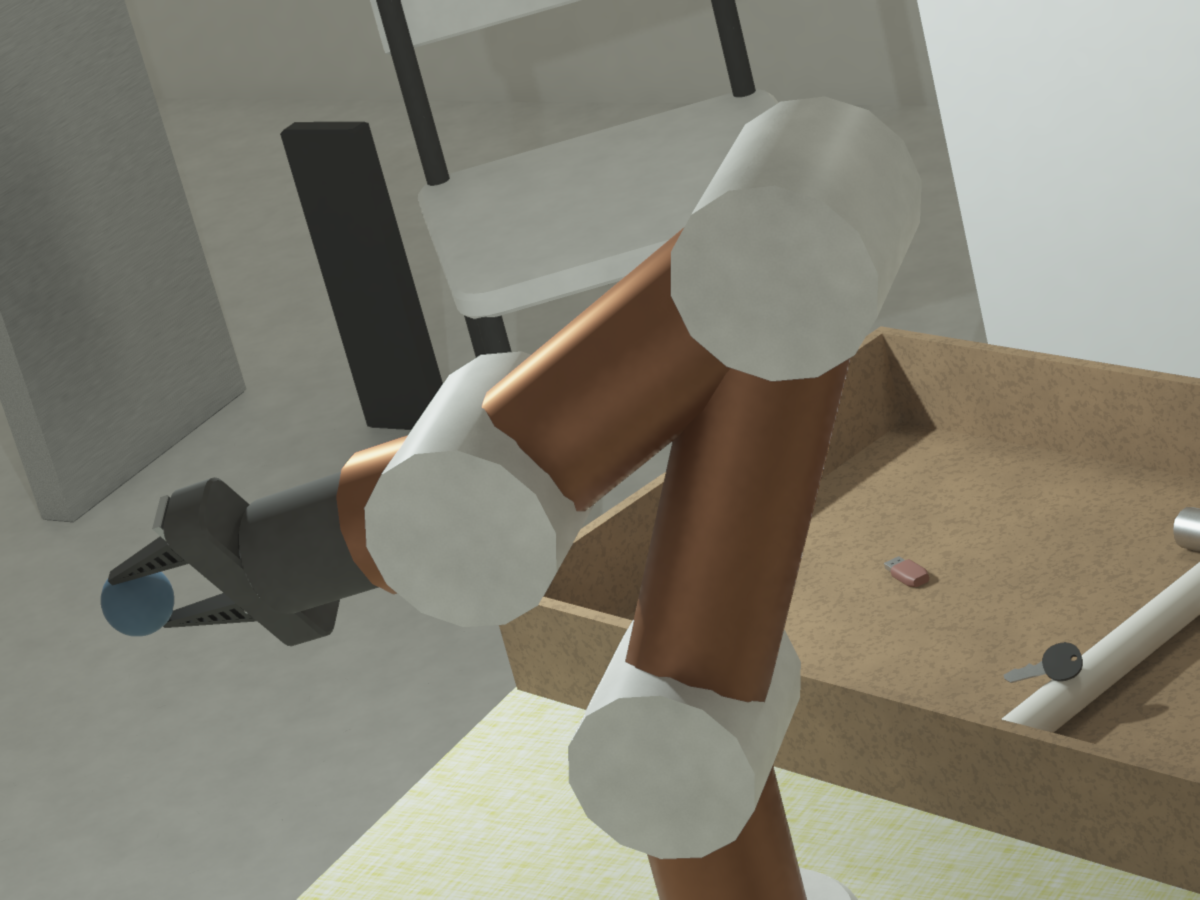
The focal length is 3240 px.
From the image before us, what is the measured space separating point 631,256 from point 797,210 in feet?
6.63

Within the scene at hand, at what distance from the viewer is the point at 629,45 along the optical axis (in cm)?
530.8

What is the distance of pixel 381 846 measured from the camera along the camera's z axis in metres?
1.99

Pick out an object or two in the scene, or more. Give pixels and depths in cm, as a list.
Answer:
- ball (138, 604): 174.0 cm

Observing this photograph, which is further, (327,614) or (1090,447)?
(1090,447)

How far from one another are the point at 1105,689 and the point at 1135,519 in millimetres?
222

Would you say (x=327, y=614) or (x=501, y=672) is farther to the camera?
(x=501, y=672)

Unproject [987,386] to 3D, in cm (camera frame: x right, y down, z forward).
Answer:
(27.1, -4.4, 226.7)

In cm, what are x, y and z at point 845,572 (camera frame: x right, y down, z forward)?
(16.4, 8.2, 216.3)

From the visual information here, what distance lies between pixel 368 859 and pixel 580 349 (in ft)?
1.73

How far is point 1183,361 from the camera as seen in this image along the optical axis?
2580 millimetres

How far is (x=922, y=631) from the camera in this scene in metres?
2.07

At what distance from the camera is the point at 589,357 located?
156.5cm

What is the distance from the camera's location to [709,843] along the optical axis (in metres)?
1.67

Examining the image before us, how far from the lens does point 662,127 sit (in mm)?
3830

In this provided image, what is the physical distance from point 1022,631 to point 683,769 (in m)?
0.45

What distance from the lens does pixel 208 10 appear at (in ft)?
19.15
